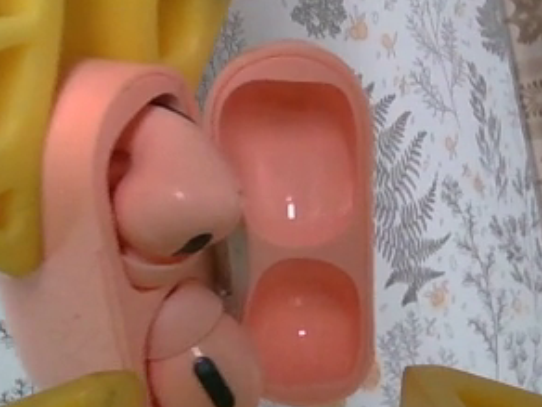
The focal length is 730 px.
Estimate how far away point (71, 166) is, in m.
0.08
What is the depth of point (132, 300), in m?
0.09
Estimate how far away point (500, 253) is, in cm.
53.6
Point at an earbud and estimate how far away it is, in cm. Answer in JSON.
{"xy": [203, 359], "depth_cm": 9.4}
